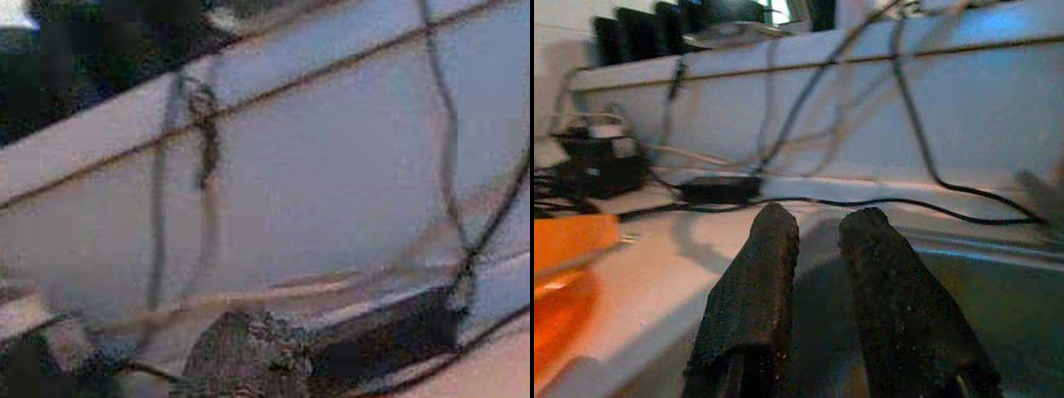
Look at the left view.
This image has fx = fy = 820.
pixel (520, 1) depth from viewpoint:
47.5 centimetres.
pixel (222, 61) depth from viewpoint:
55.5 centimetres.
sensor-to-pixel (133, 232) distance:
62.6 centimetres.
